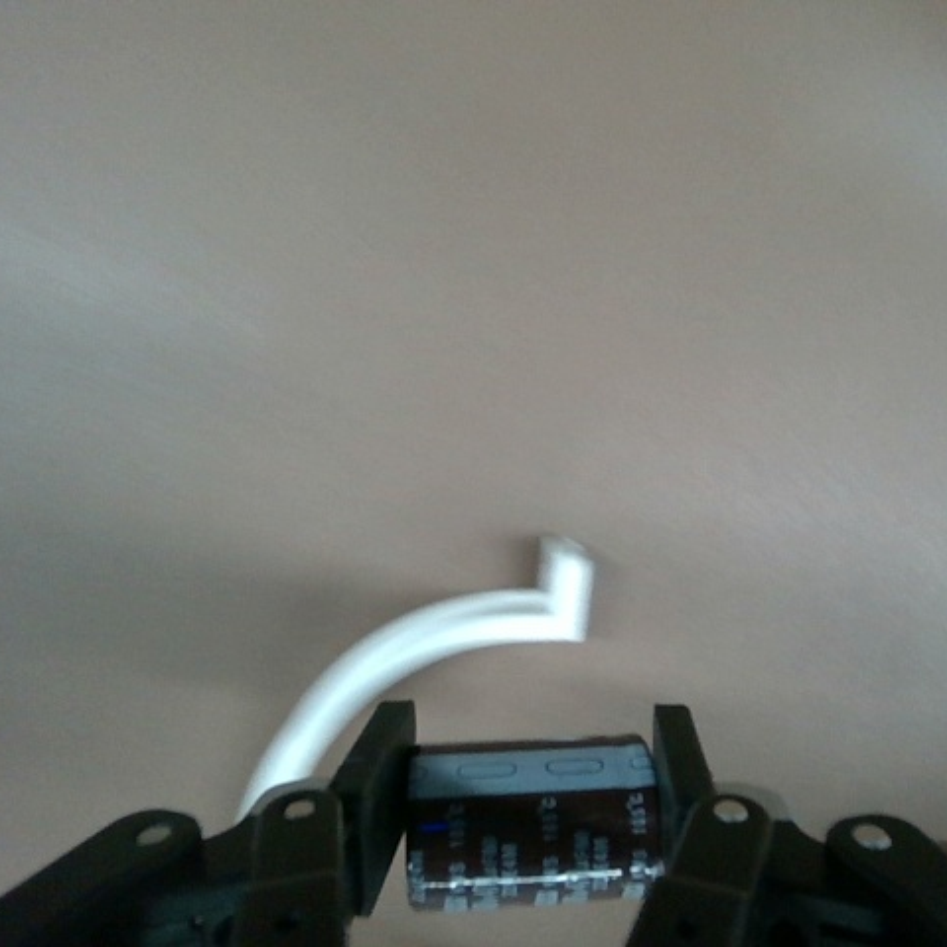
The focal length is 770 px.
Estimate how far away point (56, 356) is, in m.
0.221
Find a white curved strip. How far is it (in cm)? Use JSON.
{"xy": [435, 650], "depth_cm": 22.1}
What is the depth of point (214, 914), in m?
0.104
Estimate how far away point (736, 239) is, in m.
0.251
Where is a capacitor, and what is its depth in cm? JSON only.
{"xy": [535, 819], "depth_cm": 13.3}
